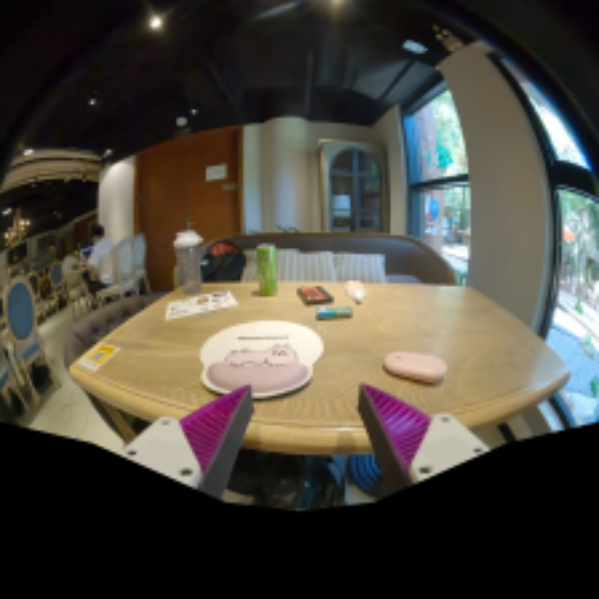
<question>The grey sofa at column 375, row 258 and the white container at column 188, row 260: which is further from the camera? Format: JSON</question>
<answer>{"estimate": "grey sofa"}</answer>
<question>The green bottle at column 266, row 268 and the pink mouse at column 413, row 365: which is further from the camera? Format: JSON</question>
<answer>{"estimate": "green bottle"}</answer>
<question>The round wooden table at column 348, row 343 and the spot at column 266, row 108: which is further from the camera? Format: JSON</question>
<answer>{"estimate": "spot at column 266, row 108"}</answer>
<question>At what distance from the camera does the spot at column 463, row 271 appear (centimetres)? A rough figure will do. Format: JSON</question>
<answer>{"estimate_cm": 154}</answer>
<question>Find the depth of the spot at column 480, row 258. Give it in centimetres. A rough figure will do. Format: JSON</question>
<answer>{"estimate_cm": 111}</answer>
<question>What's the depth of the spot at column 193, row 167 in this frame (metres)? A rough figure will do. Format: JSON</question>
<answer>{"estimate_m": 2.87}</answer>
